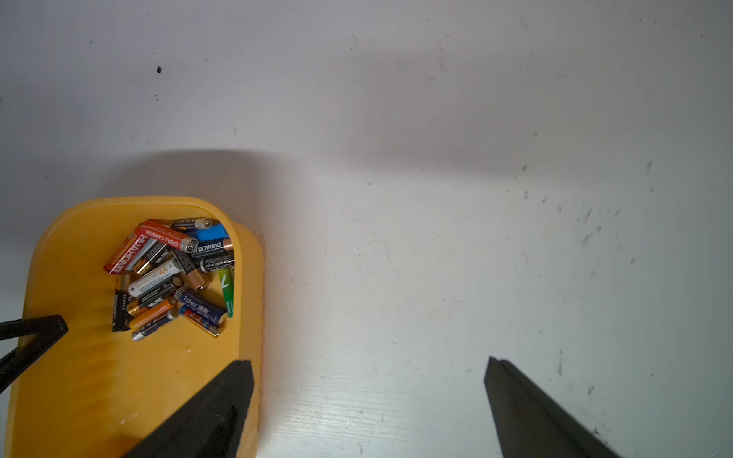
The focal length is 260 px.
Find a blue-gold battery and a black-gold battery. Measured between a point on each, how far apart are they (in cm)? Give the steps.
Blue-gold battery: pixel (199, 304), depth ≈ 23.7 cm
Black-gold battery: pixel (220, 261), depth ≈ 23.9 cm
Gap in the image plane ≈ 4.0 cm
Depth gap = 23.9 - 23.7 = 0.2 cm
Straight-line distance = sqrt(gap in the image plane^2 + depth gap^2) = sqrt(4.0^2 + 0.2^2) = 4.0 cm
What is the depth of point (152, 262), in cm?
24.4
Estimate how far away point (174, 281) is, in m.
0.24
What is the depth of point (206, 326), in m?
0.23
